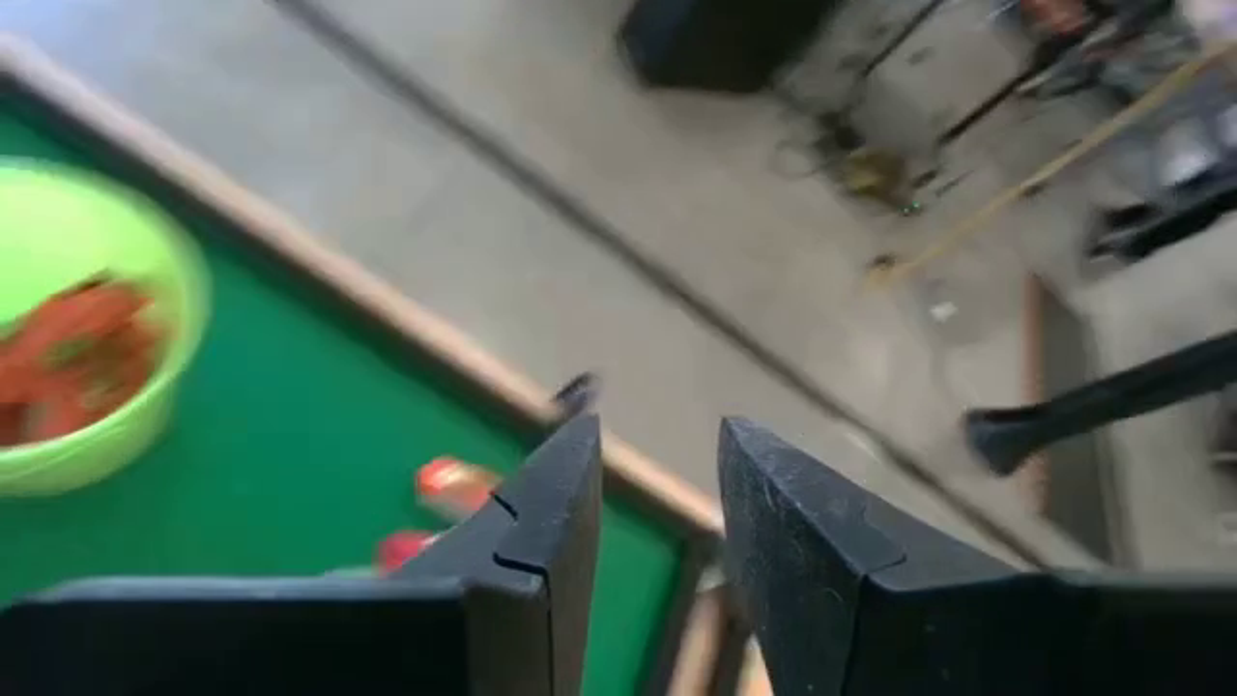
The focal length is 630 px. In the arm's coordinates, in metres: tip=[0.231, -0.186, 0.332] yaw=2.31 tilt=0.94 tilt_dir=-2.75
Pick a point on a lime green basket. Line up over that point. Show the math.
Lime green basket: at (78, 337)
Where the gripper would land: (391, 618)
Error right in the picture ≈ -0.191 m
Error up in the picture ≈ 0.126 m
Picture right, in the arm's axes = (cos(yaw), sin(yaw)) = (cos(2.31), sin(2.31)) = (-0.674, 0.739)
Picture up, in the arm's axes = (-sin(yaw), cos(yaw)) = (-0.739, -0.674)
Move = error right · picture right + error up · picture up = -0.191 · (-0.674, 0.739) + 0.126 · (-0.739, -0.674) = (0.036, -0.226) m
New position = tip + move = (0.231, -0.186) + (0.036, -0.226) = (0.267, -0.412) m
Length of the move = √(0.036² + (-0.226)²) = 0.229 m
Lined up before the move (within 0.02 m)? 0.229 ≥ 0.02, so no
